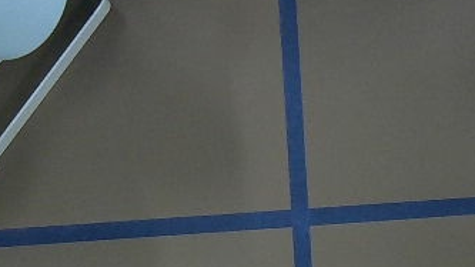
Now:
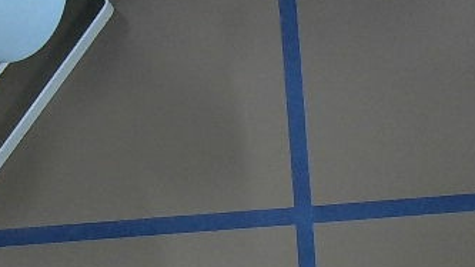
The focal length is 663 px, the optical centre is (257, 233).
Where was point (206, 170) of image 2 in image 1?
[202, 171]
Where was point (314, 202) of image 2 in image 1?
[311, 204]
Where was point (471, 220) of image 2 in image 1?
[467, 224]
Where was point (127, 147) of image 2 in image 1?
[122, 147]
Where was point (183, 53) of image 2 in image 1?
[180, 52]
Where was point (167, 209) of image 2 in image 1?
[163, 210]
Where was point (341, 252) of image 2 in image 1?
[338, 255]
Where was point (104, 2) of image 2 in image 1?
out of view
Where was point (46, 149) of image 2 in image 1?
[39, 148]
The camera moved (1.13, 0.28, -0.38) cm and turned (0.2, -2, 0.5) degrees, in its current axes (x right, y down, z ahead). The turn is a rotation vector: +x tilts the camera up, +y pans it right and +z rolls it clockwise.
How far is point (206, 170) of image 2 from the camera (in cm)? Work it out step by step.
Match in image 1: (202, 171)
Lens distortion: small
Without the rotation = (202, 171) rotated by (-0.2, 2, -0.5) degrees = (225, 174)
Shift in x = 225 - 206 = 19 px
Pixels from centre = 225 - 257 = -32 px
Depth = (focal length * move right - pixels from centre * move ahead) / shift = (663 * 1.13 - (-32) * (-0.38)) / 19 = (749.19 - 12.16) / 19 = 737.03 / 19 = 38.8 cm
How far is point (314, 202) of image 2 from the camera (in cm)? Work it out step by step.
Match in image 1: (311, 204)
Lens distortion: small
Without the rotation = (311, 204) rotated by (-0.2, 2, -0.5) degrees = (334, 206)
Shift in x = 334 - 314 = 20 px
Pixels from centre = 334 - 257 = 77 px
Depth = (focal length * move right - pixels from centre * move ahead) / shift = (663 * 1.13 - 77 * (-0.38)) / 20 = (749.19 - (-29.26)) / 20 = 778.45 / 20 = 38.9 cm
